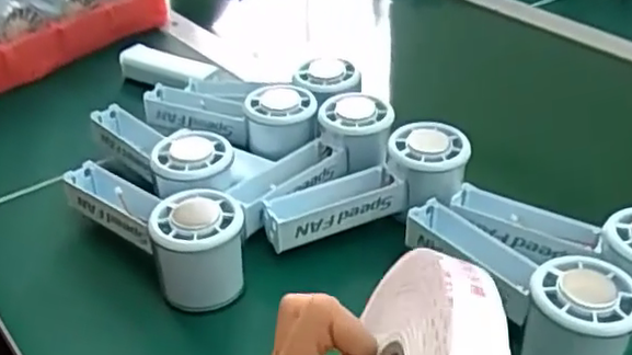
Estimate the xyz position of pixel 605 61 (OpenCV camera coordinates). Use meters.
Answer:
(0.368, -0.147, 0.894)

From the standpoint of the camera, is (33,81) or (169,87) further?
(33,81)

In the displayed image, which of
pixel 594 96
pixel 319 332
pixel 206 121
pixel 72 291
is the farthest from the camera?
pixel 594 96

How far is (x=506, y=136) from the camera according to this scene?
112.7 cm

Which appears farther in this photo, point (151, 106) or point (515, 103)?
point (515, 103)

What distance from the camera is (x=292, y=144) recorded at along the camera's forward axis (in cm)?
54.0

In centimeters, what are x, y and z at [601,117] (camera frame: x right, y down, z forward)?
(41.3, -8.6, 101.6)

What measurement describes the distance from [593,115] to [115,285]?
0.780m

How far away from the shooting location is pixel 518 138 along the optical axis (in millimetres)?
1122

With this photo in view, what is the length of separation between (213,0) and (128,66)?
1.191ft

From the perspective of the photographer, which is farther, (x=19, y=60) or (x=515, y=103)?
(x=515, y=103)

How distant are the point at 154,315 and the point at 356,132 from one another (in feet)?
0.635

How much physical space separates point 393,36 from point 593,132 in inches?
12.98

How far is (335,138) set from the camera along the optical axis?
520 mm

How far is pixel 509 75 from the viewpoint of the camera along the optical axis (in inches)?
39.63

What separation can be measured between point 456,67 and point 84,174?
2.234 feet

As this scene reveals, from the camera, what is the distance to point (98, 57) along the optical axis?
0.714 metres

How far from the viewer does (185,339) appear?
0.432 m

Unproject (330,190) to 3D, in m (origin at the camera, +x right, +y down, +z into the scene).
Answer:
(0.010, 0.009, 0.490)

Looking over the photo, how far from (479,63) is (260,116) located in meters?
0.570

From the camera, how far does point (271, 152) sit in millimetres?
549

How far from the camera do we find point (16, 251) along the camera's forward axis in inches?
19.38

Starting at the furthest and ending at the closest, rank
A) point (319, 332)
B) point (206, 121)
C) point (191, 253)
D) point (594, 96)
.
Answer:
point (594, 96) > point (206, 121) > point (191, 253) > point (319, 332)
